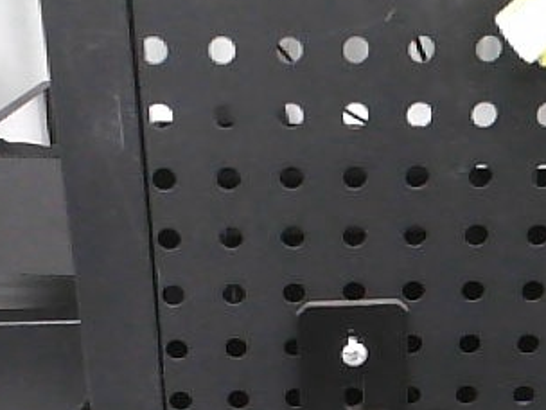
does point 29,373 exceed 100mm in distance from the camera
yes
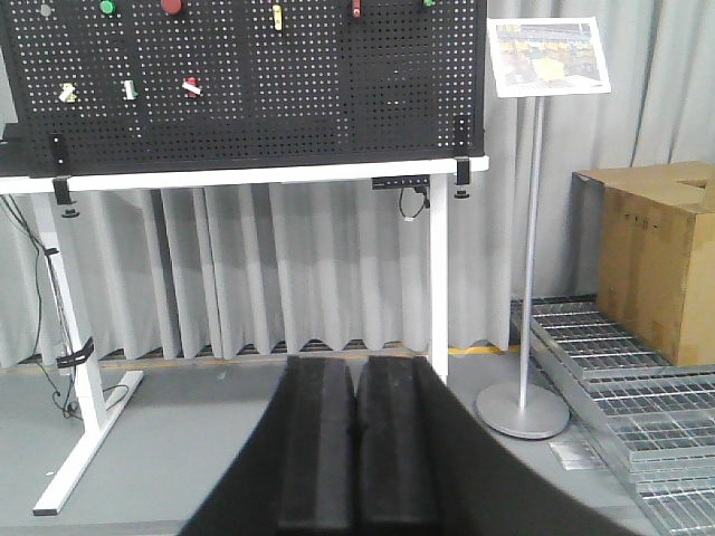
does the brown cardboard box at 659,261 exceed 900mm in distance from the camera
yes
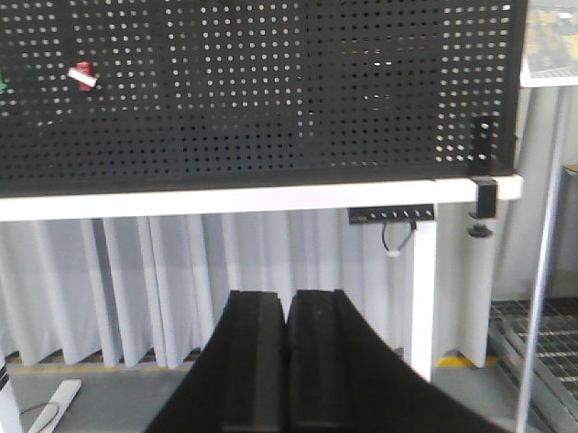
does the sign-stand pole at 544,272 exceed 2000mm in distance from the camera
no
